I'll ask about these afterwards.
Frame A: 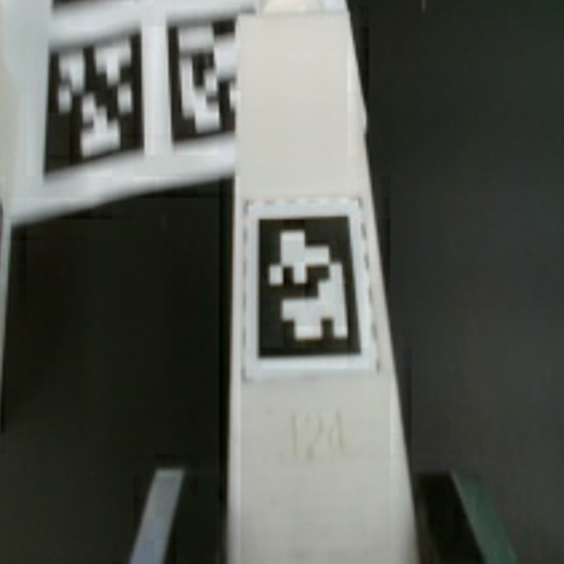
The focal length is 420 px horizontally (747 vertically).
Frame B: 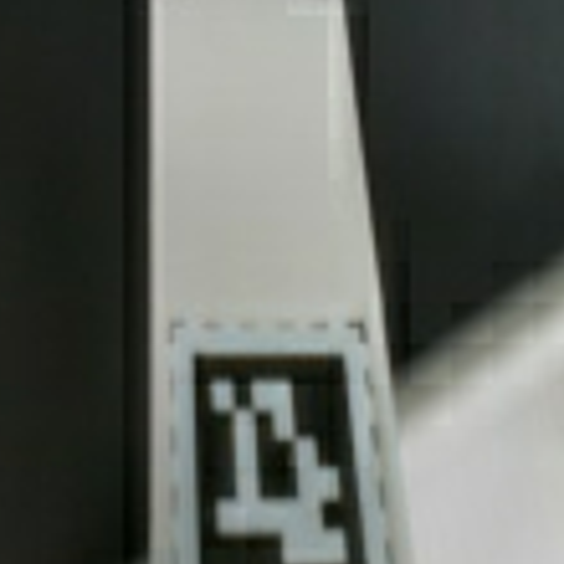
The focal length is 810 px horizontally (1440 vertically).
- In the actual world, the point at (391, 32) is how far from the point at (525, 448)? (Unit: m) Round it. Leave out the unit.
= 0.08
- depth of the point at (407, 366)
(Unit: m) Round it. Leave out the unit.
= 0.23
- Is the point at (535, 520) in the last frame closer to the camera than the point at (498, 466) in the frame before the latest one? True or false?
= false
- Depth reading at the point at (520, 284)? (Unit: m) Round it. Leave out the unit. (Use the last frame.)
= 0.24
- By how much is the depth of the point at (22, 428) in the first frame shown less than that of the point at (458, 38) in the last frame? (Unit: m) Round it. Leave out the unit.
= 0.06
